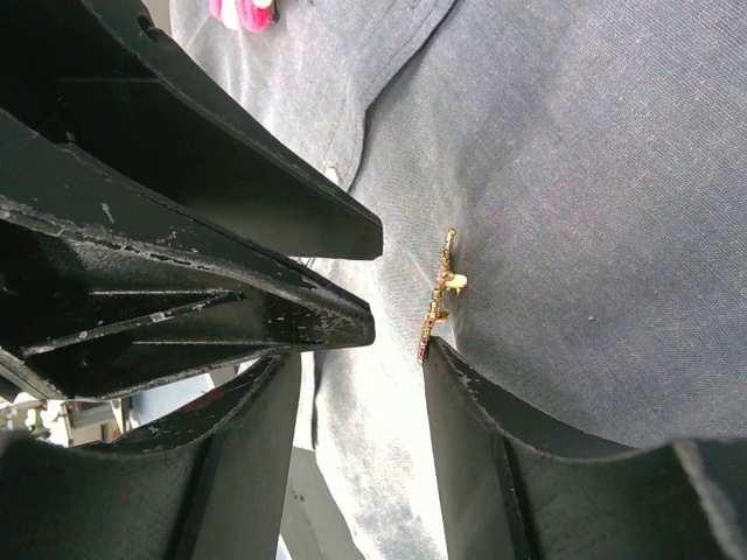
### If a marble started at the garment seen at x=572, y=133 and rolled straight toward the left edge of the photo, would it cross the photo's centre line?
yes

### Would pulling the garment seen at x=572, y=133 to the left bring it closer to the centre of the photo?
yes

